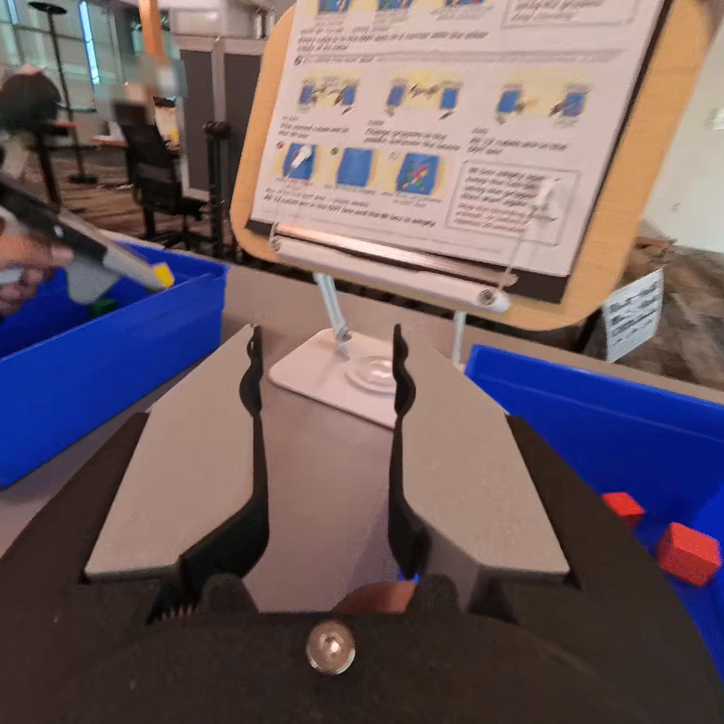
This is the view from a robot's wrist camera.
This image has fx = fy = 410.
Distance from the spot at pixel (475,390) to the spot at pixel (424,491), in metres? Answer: 0.037 m
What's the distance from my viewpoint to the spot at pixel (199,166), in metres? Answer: 0.877 m
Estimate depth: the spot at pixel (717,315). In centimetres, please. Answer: 341.1 cm
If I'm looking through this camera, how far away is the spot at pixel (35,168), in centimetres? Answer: 443.3 cm
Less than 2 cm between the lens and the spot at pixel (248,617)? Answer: no
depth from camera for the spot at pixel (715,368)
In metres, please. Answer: 2.512 m
